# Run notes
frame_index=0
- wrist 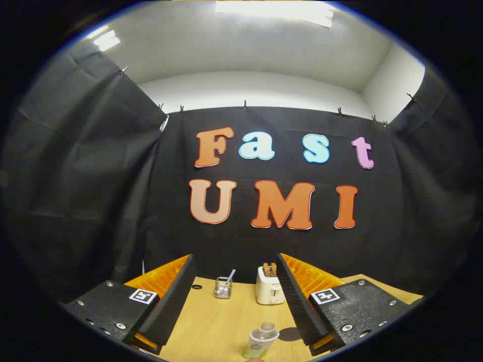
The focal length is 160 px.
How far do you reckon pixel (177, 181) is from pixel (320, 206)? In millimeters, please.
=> 891 millimeters
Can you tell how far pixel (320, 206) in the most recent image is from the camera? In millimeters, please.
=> 857 millimeters
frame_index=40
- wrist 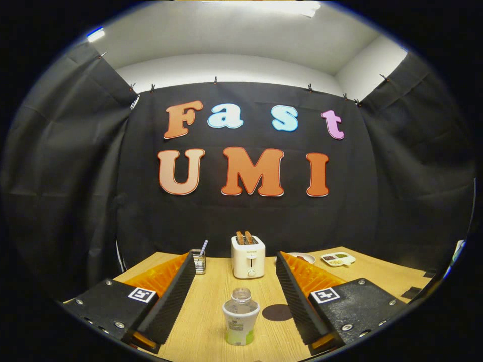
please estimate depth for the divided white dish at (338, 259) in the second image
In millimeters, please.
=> 606 millimeters
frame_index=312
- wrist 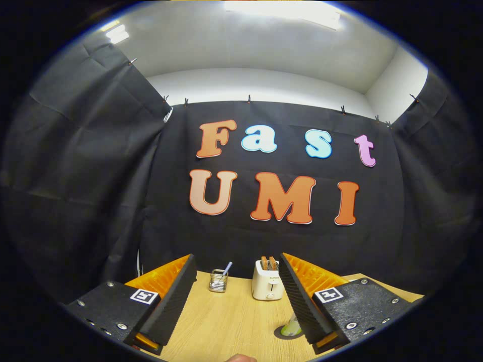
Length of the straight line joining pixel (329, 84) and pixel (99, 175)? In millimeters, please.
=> 2566 millimeters
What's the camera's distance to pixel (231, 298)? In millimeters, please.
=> 478 millimeters
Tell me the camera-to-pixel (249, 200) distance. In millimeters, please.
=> 890 millimeters
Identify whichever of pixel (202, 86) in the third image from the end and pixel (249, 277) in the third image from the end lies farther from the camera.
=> pixel (202, 86) in the third image from the end
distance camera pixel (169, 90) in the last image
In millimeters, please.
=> 1675 millimeters
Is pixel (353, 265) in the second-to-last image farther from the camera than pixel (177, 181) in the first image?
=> no
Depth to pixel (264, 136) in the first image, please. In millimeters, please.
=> 1034 millimeters
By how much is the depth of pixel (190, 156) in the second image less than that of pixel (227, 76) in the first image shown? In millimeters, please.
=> 803 millimeters
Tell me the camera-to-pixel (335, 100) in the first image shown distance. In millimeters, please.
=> 1455 millimeters
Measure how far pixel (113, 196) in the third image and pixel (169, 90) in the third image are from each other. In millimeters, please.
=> 1752 millimeters
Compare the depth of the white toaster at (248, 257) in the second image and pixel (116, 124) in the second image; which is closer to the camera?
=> the white toaster at (248, 257) in the second image
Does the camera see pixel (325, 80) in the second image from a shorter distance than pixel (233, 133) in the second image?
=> no
